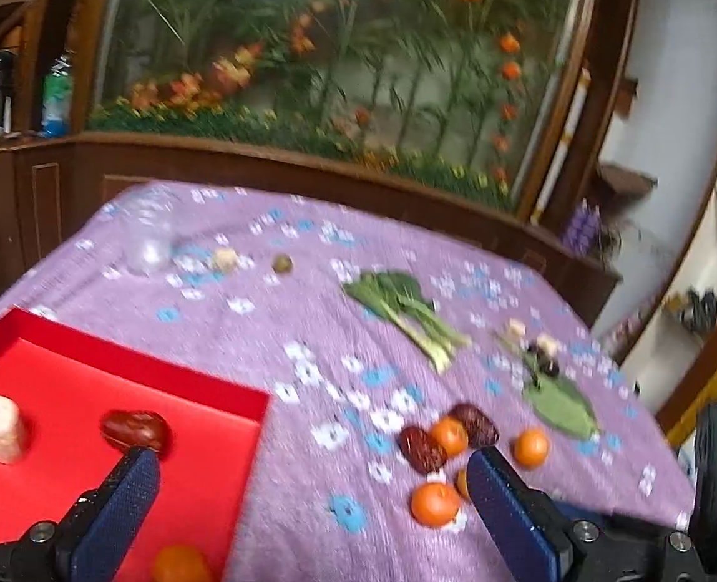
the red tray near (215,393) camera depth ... 9.9 inches
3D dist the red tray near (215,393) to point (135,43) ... 55.9 inches
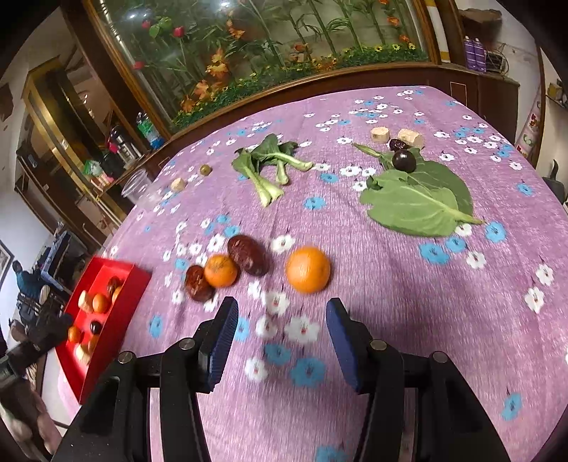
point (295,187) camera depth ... 10.7 inches
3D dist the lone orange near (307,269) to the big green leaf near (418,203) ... 4.9 inches
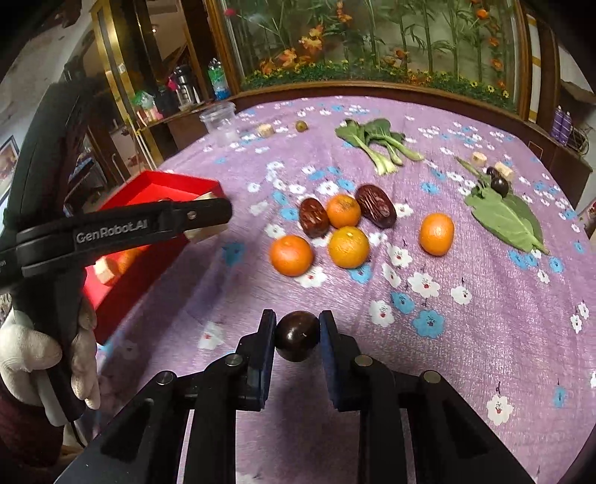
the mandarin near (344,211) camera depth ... 7.7 inches
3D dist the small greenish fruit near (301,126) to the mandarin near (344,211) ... 11.7 inches
